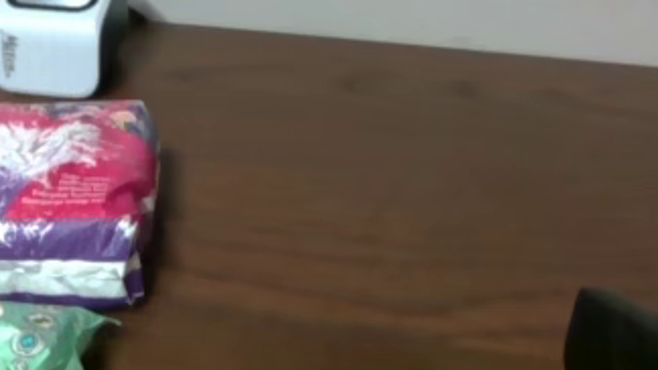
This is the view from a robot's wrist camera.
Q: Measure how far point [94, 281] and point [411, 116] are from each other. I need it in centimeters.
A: 28.7 centimeters
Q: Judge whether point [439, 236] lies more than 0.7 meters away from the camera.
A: no
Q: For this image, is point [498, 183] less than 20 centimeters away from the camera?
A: no
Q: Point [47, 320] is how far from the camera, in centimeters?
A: 26.0 centimeters
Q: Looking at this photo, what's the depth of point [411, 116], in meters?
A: 0.505 meters
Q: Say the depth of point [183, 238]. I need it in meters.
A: 0.367 meters
